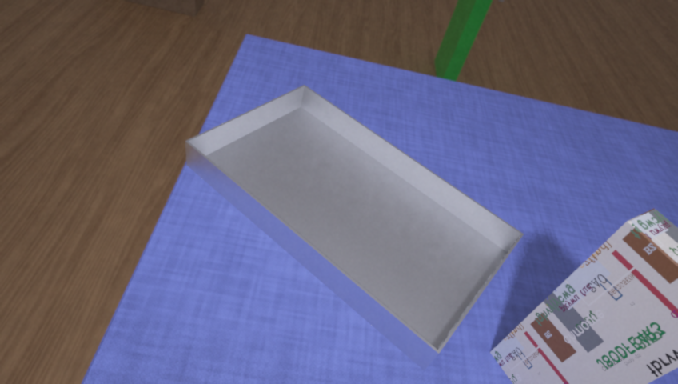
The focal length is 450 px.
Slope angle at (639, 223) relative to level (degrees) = 1
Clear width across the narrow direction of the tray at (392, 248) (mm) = 145
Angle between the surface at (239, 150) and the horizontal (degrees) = 0
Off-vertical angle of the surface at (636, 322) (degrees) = 0
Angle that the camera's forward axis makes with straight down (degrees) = 45
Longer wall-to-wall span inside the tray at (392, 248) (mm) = 256
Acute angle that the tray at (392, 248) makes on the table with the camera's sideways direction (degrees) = 40
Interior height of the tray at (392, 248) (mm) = 27
